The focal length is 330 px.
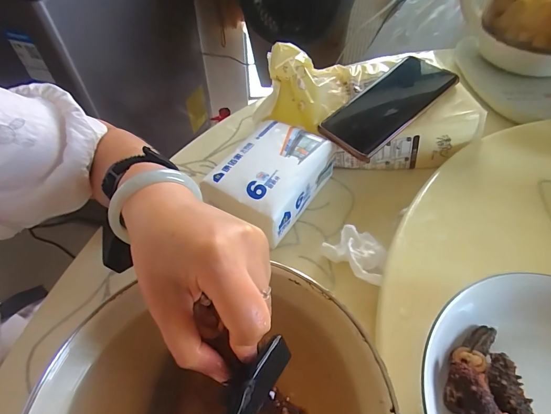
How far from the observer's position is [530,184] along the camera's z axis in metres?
0.349

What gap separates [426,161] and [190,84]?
982 millimetres

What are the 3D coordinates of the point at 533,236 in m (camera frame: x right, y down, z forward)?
(0.242, 0.028, 0.307)

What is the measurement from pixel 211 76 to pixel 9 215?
988 mm

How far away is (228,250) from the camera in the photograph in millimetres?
171

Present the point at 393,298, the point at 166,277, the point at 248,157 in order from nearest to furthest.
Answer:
the point at 166,277 → the point at 393,298 → the point at 248,157

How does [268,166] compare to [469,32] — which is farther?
[469,32]

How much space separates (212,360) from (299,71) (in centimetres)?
33.1

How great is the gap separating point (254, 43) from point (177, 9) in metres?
0.251

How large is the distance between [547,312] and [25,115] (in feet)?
1.410

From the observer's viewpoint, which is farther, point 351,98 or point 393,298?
point 351,98

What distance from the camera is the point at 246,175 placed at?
329mm

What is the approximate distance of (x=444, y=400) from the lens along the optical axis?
20.9 centimetres

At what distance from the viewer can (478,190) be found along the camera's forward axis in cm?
34.2

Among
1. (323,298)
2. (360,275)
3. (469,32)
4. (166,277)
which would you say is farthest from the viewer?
(469,32)

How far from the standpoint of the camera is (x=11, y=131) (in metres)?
0.260

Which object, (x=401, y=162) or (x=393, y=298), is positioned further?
(x=401, y=162)

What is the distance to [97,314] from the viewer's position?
0.220m

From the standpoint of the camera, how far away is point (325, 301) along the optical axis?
225 millimetres

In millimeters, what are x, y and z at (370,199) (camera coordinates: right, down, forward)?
(125, -9, 432)

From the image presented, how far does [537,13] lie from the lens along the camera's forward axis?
1.479 feet

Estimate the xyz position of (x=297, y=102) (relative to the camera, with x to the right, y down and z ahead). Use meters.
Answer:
(0.026, -0.124, 0.388)

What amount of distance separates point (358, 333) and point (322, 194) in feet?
0.659
